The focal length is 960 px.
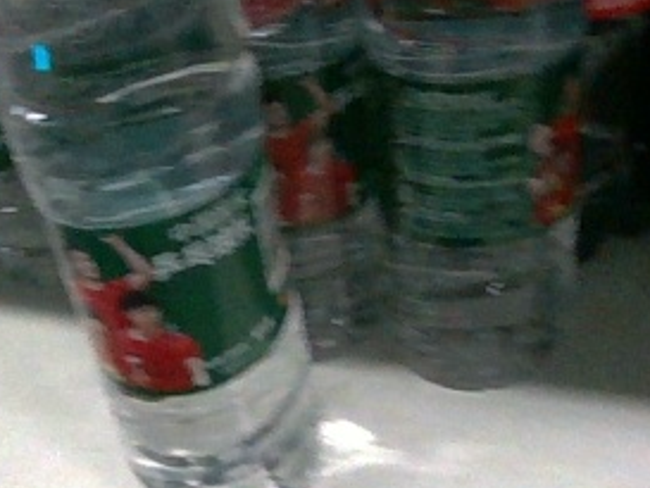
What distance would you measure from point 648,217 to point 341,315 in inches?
5.30

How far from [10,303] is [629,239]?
0.26 m

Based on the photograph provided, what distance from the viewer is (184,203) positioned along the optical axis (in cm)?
22.3

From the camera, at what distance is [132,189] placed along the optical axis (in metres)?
0.22

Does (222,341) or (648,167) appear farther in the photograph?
(648,167)

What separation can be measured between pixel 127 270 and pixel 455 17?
0.356ft

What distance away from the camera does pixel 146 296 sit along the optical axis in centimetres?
23.2

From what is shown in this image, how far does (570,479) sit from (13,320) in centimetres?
23.3

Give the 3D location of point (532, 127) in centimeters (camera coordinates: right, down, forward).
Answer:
(5.8, -3.2, 27.3)

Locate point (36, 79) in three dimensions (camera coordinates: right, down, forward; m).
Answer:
(-0.063, -0.036, 0.211)

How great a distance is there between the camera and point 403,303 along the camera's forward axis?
1.057 feet

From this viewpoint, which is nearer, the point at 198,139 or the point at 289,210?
the point at 198,139

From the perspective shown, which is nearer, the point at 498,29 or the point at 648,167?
the point at 498,29

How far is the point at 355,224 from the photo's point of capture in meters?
0.32

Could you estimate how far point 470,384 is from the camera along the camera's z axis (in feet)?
1.07

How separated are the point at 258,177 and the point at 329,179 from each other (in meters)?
0.07

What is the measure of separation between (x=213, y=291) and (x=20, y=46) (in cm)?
7.2

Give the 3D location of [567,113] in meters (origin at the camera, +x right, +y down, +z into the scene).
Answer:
(0.070, -0.037, 0.282)

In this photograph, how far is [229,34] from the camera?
0.725 ft

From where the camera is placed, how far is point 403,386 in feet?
1.09

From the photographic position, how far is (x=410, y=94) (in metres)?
0.27
